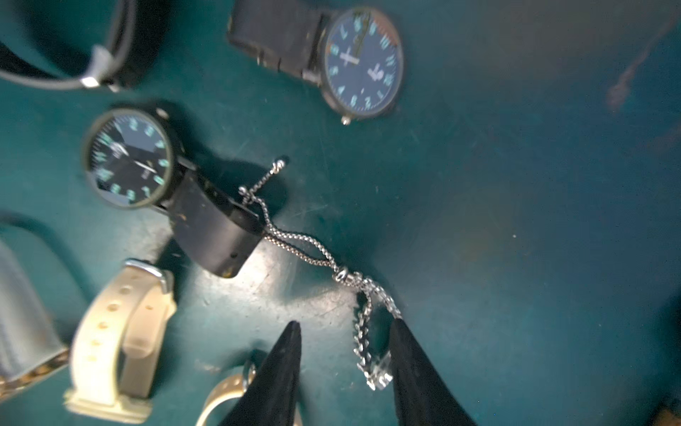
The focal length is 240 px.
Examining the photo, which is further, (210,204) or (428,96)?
(428,96)

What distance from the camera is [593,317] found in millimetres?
150

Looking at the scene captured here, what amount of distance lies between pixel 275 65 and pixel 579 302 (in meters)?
0.213

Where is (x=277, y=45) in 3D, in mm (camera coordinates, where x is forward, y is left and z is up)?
(95, 25, 59)

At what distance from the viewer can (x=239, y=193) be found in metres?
0.118

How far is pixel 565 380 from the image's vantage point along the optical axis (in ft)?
0.504

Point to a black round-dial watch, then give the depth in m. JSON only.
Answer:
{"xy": [129, 158], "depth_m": 0.101}

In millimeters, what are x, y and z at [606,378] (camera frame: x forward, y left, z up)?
(157, -176, -107)

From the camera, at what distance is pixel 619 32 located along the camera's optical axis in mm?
127

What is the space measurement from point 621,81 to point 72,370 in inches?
11.15

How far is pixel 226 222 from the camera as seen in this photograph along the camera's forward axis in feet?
0.302

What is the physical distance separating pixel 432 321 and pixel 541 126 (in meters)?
0.117

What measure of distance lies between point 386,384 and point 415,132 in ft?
0.440

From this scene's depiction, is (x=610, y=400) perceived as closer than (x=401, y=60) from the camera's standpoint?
No

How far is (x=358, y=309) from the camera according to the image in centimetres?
13.3

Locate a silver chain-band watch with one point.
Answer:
(362, 332)

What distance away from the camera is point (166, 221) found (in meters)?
0.117

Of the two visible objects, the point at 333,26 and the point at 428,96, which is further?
the point at 428,96

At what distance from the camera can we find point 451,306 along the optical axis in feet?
0.454
